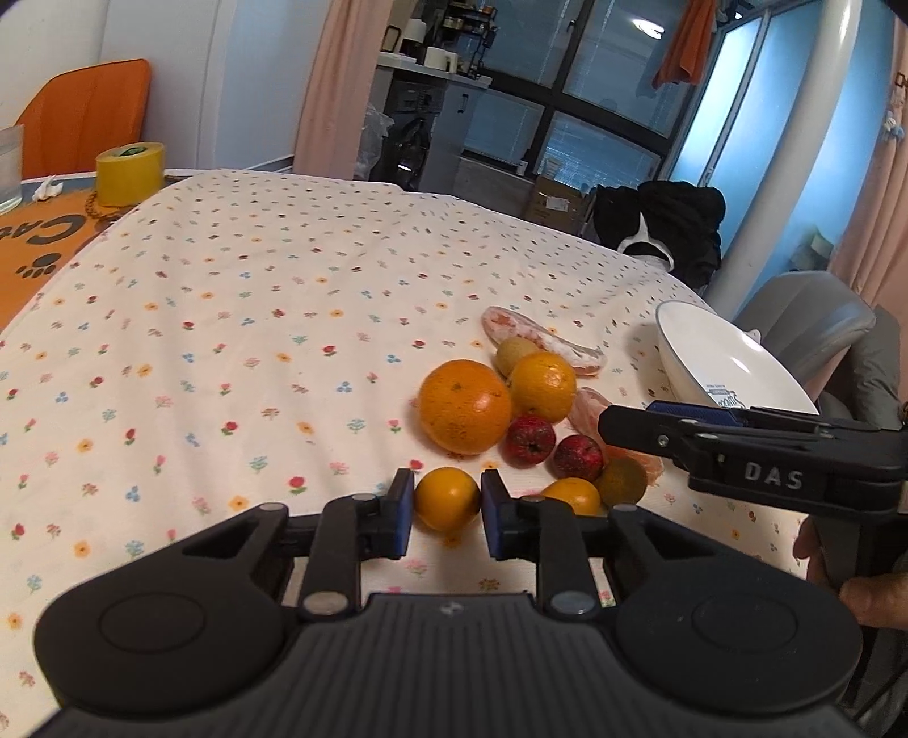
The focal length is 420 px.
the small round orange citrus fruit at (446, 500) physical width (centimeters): 2.2
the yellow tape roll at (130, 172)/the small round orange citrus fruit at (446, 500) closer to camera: small round orange citrus fruit
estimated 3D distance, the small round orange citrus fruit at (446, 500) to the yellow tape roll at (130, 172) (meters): 0.415
